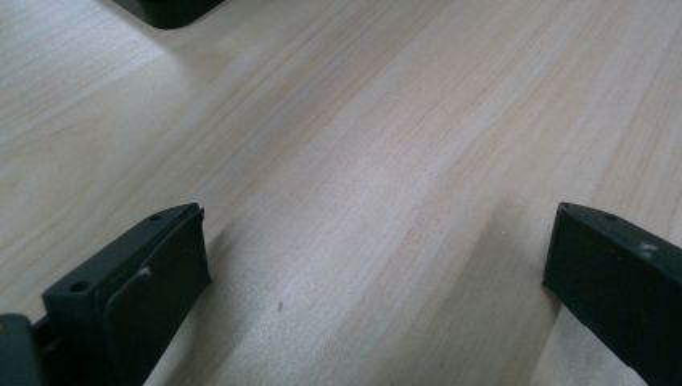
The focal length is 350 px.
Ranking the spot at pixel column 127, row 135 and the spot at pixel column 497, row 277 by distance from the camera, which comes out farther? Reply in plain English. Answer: the spot at pixel column 127, row 135
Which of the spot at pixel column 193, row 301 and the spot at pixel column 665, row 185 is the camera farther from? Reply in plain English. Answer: The spot at pixel column 665, row 185 is the farther one.
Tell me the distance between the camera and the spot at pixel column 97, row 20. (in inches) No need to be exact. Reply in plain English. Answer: Somewhere near 6 in.
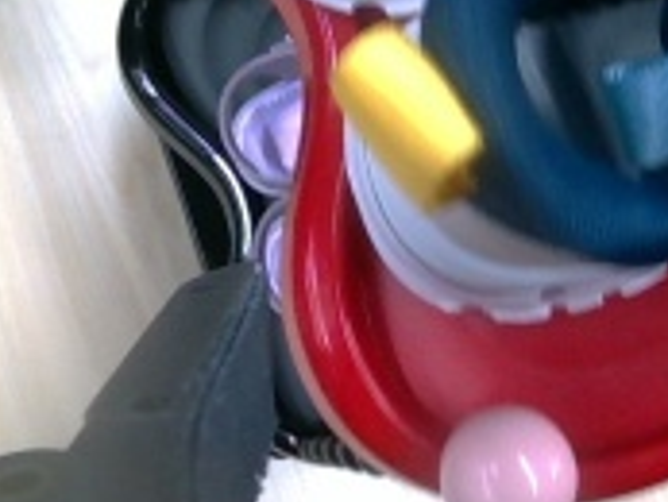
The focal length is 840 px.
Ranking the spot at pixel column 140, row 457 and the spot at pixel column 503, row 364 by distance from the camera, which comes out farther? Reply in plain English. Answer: the spot at pixel column 503, row 364
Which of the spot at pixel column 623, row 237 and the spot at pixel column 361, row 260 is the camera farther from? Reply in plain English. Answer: The spot at pixel column 361, row 260 is the farther one.
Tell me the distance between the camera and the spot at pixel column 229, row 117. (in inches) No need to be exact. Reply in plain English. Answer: Somewhere near 16 in.
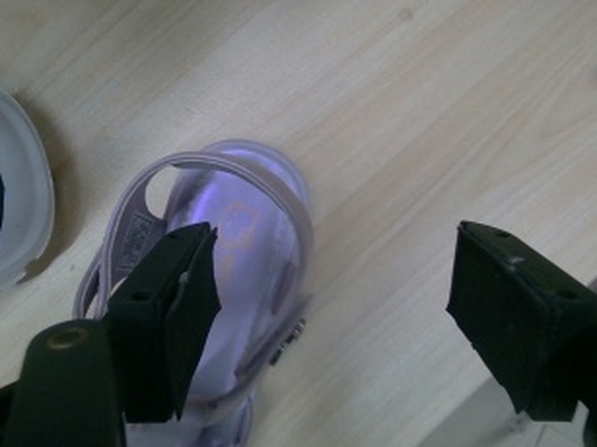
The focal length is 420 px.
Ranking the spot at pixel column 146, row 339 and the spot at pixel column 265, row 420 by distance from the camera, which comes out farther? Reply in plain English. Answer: the spot at pixel column 265, row 420
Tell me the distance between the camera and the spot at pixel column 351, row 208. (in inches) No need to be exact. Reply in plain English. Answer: Somewhere near 7 in.
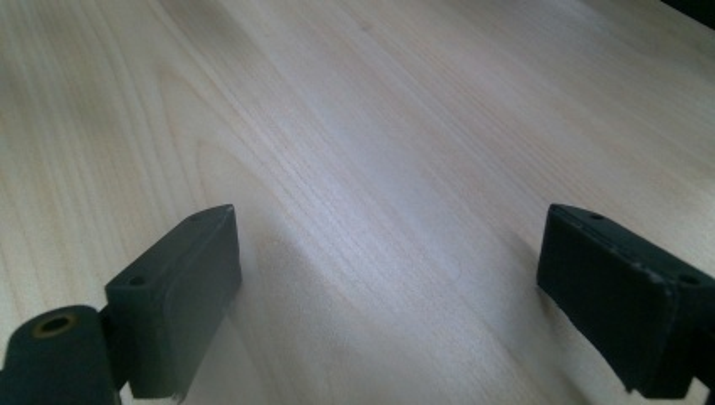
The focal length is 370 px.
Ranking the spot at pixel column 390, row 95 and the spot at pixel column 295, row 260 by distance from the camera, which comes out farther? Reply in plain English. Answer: the spot at pixel column 390, row 95
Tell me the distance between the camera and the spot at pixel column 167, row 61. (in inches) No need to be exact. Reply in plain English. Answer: Somewhere near 6 in.
